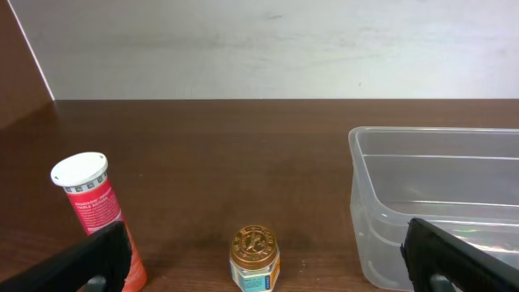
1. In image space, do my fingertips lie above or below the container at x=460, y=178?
below
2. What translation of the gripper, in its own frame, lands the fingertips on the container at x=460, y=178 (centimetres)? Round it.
right by 21, down by 11 and forward by 19
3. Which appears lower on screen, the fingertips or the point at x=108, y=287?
the point at x=108, y=287
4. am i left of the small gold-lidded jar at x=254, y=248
no
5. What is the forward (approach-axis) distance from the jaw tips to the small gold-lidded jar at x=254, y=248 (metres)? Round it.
0.10
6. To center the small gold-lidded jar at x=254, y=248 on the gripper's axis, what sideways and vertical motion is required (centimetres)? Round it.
left by 1 and down by 12
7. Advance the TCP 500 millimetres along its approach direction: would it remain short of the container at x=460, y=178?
no
